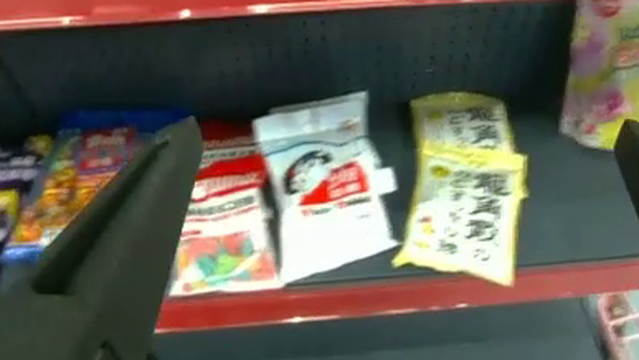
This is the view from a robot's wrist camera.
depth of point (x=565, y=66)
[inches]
Its depth is about 29.2 in.
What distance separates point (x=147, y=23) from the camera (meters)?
Around 0.715 m.
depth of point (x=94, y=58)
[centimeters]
Looks like 74.4 cm.
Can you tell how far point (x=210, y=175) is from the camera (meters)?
0.686 m from the camera.
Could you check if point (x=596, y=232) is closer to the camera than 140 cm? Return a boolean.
true
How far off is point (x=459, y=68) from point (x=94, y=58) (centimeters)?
The distance is about 50.0 cm.
